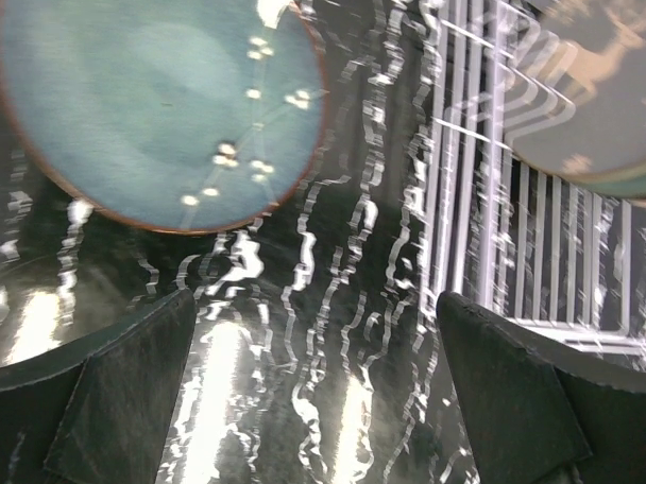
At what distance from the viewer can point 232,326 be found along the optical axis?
0.34 m

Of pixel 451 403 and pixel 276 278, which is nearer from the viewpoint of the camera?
pixel 276 278

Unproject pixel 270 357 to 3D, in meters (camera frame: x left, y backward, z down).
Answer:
(0.044, -0.346, 0.097)

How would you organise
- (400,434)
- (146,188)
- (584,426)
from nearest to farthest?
(584,426) → (146,188) → (400,434)

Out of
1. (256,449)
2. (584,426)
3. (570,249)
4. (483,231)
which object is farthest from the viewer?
(570,249)

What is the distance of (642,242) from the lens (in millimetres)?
600

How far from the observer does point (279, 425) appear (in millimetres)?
345

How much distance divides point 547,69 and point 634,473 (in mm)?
485

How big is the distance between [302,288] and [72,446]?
0.954ft

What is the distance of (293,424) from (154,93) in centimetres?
28.1

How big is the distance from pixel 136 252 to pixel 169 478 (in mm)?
172

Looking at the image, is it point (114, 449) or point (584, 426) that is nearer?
point (584, 426)

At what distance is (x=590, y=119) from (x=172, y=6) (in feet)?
1.28

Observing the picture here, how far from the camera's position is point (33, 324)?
0.28 m

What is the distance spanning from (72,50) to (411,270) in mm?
327

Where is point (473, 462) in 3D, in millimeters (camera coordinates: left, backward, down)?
(-159, -429, 233)

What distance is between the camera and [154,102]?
0.28 m

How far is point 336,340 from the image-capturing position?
37.4cm

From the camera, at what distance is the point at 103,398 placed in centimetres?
8.5

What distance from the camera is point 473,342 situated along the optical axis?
116 millimetres

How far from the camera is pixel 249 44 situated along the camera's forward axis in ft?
1.03

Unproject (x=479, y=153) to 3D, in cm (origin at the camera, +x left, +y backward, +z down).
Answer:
(-17.9, -47.2, -10.1)

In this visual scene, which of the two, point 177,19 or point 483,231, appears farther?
point 483,231
